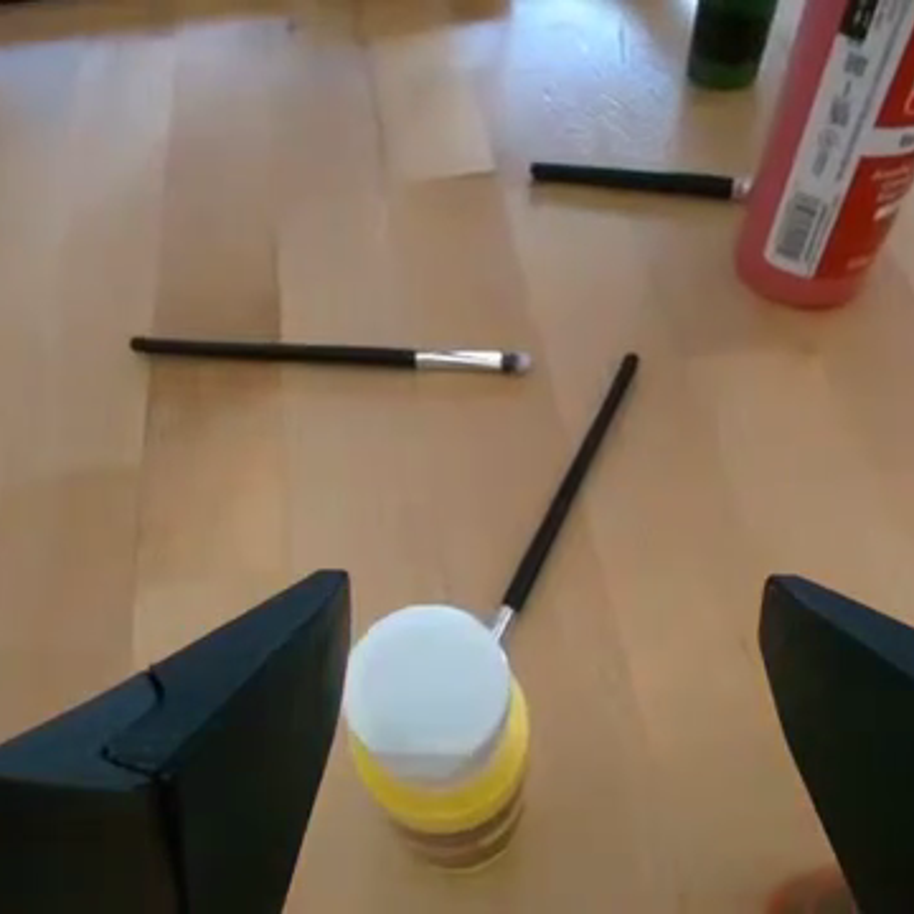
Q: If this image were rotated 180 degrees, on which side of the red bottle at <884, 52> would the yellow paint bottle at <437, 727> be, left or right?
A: right
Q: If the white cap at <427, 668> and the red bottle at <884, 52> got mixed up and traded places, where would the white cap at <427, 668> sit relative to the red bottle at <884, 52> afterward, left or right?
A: right
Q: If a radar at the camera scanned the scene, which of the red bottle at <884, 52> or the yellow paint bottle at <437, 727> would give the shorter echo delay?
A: the yellow paint bottle
